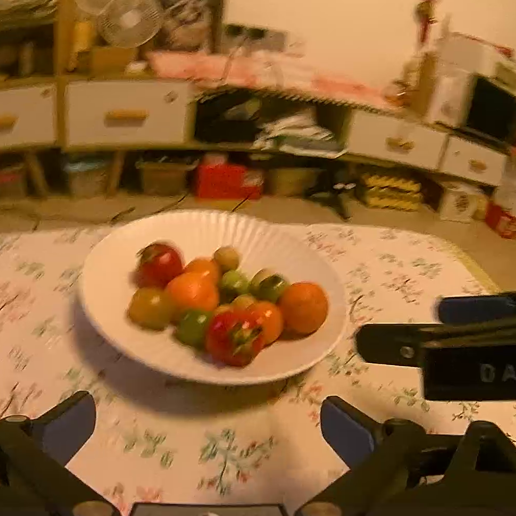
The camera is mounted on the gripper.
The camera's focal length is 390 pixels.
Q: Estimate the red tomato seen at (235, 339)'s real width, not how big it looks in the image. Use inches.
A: Just about 1.4 in.
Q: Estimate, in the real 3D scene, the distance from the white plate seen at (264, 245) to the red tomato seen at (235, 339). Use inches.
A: 6.3 in or so.
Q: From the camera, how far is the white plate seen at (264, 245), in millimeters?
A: Close to 366 mm.
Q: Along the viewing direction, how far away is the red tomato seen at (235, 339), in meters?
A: Estimated at 0.232 m.
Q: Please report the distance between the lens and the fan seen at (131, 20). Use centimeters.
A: Its depth is about 91.7 cm.
